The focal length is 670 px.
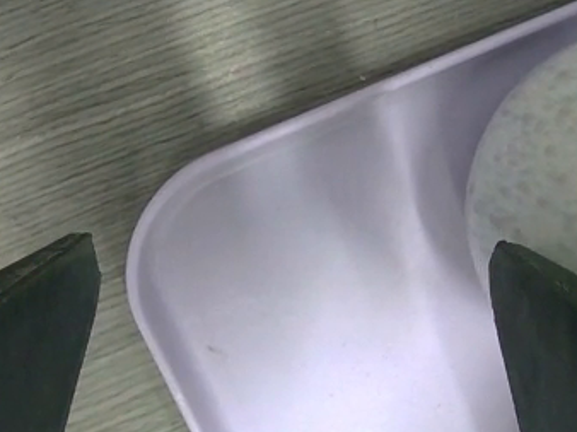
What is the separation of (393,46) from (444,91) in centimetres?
2.0

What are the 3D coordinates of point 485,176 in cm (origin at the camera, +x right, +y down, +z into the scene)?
(4.9, -1.0, 16.5)

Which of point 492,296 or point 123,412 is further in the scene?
point 123,412

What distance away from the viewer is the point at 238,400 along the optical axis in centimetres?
20.5

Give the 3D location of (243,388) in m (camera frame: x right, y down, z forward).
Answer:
(-0.014, 0.052, 0.205)

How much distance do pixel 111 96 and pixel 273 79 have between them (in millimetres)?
43

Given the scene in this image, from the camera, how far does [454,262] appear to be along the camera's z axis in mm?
209

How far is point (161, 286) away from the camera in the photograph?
190mm

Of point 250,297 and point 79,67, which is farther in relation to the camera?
point 250,297

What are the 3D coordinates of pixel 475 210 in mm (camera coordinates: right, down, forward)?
(48, -1, 169)

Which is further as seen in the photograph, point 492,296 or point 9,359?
point 492,296

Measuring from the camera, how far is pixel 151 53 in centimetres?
17.3

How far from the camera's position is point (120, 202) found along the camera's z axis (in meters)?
0.18

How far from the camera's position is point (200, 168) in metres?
0.18

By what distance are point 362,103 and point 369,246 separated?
0.04 meters

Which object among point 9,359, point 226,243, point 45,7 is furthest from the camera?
point 226,243

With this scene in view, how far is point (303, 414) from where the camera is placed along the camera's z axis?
0.695ft

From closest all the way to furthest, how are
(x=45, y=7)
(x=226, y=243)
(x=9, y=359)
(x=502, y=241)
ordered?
(x=9, y=359), (x=502, y=241), (x=45, y=7), (x=226, y=243)

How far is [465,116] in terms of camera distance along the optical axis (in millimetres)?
196

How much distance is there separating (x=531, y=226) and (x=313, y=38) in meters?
0.08

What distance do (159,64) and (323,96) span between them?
1.81 inches

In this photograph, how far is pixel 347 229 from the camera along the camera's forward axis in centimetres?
19.8

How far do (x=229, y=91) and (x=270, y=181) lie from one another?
2.8cm
